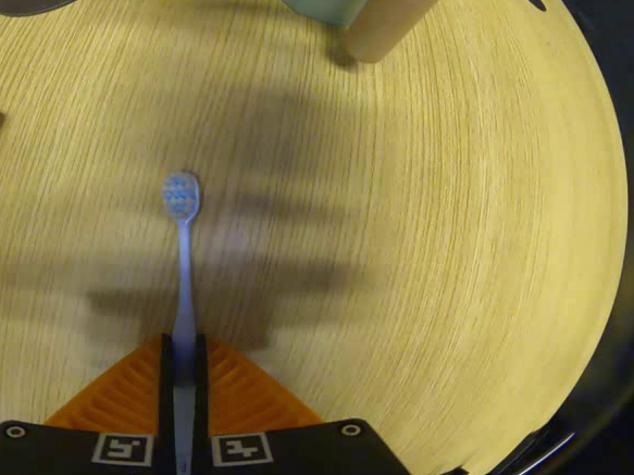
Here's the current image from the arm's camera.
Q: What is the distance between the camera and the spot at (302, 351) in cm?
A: About 15.3 cm.
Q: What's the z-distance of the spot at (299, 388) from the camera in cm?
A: About 15.3 cm.
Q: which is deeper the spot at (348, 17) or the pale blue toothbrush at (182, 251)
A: The spot at (348, 17).
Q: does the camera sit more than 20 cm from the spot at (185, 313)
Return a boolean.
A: False
